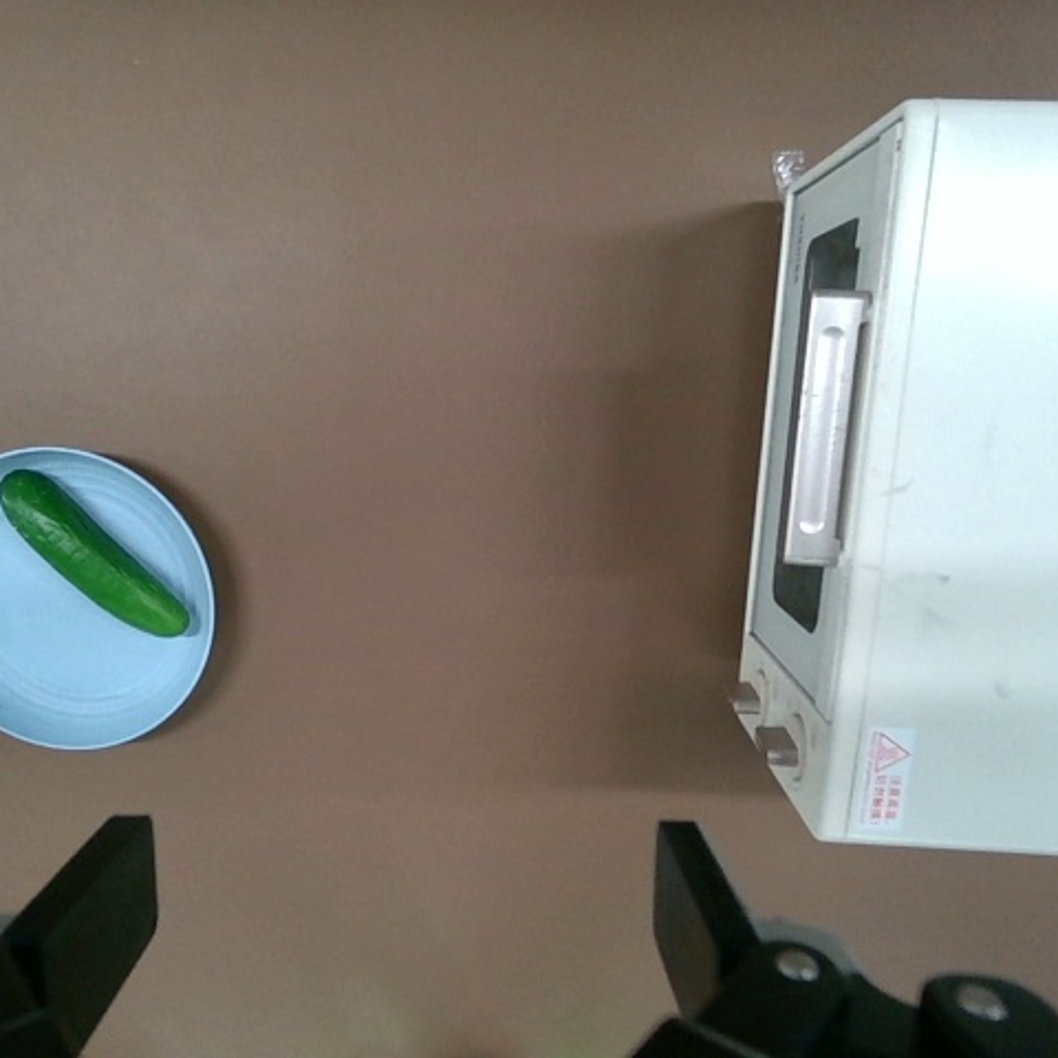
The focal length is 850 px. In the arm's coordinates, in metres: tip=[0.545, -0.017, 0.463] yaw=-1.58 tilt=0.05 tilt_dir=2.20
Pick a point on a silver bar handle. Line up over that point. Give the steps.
Silver bar handle: at (834, 309)
Spot straight below the gripper: (489, 503)
Gap right in the image ≈ 0.171 m
Gap up in the image ≈ 0.114 m
Image right, in the arm's axes = (cos(yaw), sin(yaw)) = (cos(-1.58), sin(-1.58)) = (-0.009, -1.000)
Image up, in the arm's axes = (-sin(yaw), cos(yaw)) = (1.000, -0.009)
Move = gap right × image right + gap up × image up = 0.171 × (-0.009, -1.000) + 0.114 × (1.000, -0.009) = (0.112, -0.172) m
New position = tip + move = (0.545, -0.017) + (0.112, -0.172) = (0.657, -0.189) m
Distance to move = √(0.112² + (-0.172)²) = 0.205 m
Lined up before the move (within 0.02 m)? 0.205 ≥ 0.02, so no
